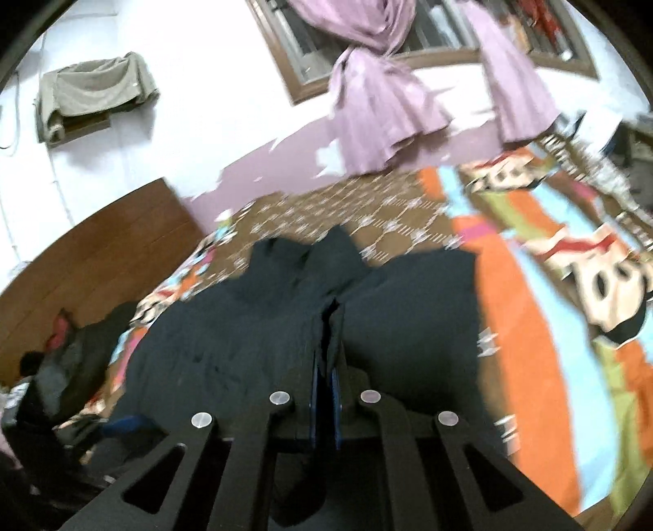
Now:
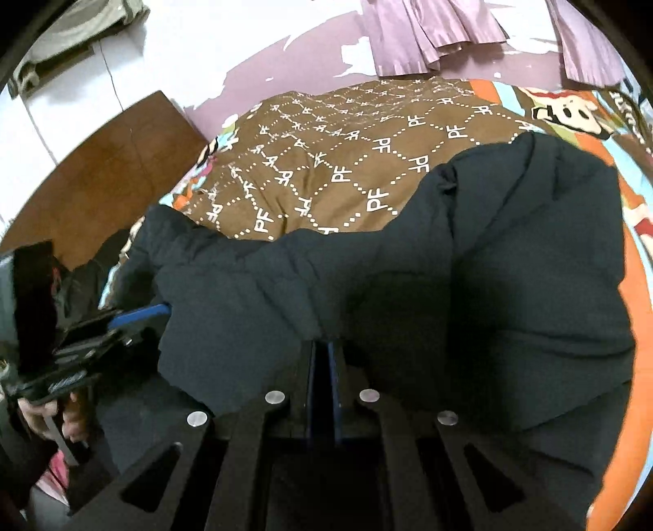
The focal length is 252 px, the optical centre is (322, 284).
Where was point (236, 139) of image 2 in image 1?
[234, 233]
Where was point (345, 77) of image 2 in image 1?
[320, 178]
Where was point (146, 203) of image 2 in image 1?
[150, 281]
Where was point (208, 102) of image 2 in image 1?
[205, 195]
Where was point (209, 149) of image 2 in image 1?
[208, 240]
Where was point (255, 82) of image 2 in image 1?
[246, 181]
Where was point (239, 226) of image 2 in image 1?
hidden
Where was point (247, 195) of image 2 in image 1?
hidden
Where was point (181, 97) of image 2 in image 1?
[181, 186]
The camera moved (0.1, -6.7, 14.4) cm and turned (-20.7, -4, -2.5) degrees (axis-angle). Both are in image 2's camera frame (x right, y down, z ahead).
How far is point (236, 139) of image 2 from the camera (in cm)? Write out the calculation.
In image 1: (234, 233)
Lens distortion: too large to triangulate
Estimated depth ~ 65.1 cm
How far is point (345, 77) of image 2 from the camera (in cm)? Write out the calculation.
In image 1: (320, 178)
Lens distortion: too large to triangulate
Estimated depth ~ 71.6 cm
